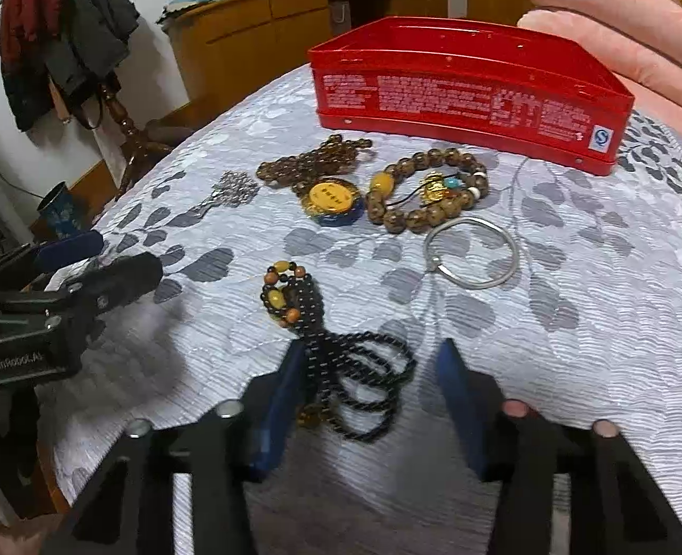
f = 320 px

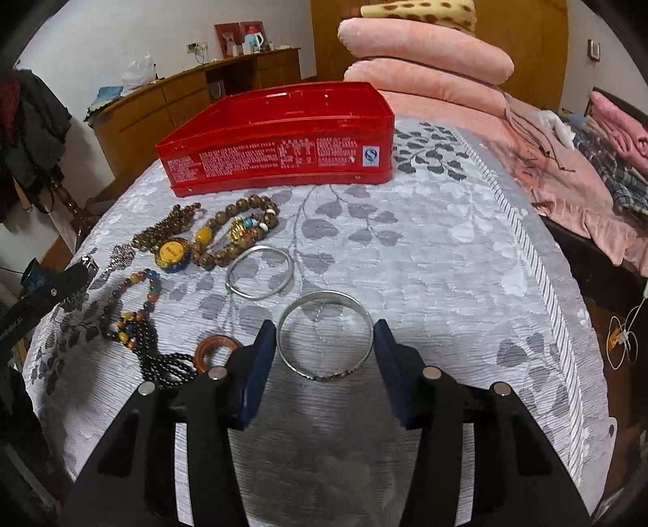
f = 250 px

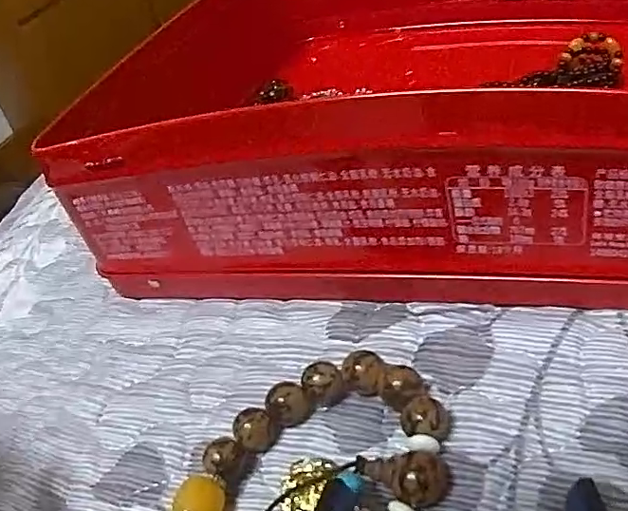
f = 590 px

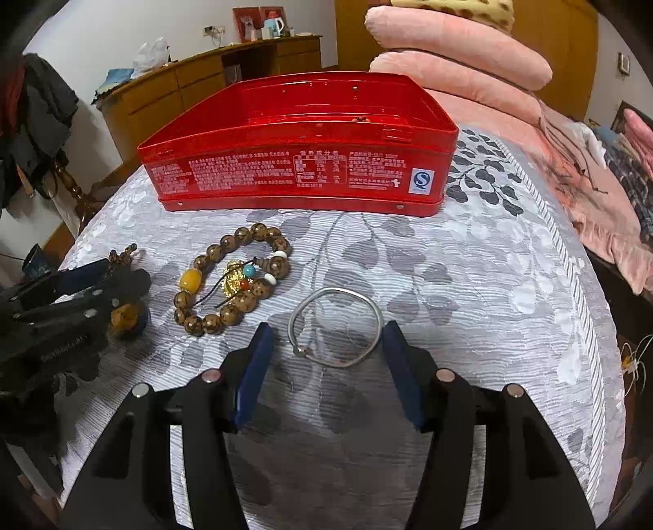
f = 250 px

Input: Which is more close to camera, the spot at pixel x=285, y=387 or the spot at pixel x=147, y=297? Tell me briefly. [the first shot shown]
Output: Looks like the spot at pixel x=285, y=387.
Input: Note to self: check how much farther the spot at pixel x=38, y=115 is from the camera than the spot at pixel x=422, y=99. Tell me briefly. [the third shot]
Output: 134.3 cm, approximately.
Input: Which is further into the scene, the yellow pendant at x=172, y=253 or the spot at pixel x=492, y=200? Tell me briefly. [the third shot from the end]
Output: I'd go with the spot at pixel x=492, y=200.
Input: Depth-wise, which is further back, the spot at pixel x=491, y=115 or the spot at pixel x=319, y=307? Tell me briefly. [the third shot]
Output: The more distant is the spot at pixel x=319, y=307.
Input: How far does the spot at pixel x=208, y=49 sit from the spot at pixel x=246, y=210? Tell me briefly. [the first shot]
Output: Around 143.3 cm.
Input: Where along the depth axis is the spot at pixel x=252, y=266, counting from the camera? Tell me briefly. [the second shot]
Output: Its depth is about 17.0 cm.
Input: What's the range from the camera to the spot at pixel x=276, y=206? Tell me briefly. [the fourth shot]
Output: Its depth is about 17.9 cm.
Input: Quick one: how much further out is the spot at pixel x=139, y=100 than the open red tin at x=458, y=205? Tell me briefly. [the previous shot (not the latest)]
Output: The spot at pixel x=139, y=100 is 9.4 cm farther back.
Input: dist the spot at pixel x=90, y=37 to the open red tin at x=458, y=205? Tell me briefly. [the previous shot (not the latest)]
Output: Just about 151.9 cm.
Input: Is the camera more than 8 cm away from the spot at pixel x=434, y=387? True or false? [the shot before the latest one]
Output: true
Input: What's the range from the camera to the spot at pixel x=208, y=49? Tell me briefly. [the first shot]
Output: Around 109.4 cm.
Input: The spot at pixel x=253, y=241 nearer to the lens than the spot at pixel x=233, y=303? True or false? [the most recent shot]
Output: false
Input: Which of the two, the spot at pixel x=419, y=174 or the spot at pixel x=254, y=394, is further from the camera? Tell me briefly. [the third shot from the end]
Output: The spot at pixel x=419, y=174.
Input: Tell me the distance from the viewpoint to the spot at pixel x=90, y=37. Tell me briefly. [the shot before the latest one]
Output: Looks like 139.1 cm.
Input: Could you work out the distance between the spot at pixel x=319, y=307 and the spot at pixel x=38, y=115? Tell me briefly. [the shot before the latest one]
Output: Estimated: 156.2 cm.
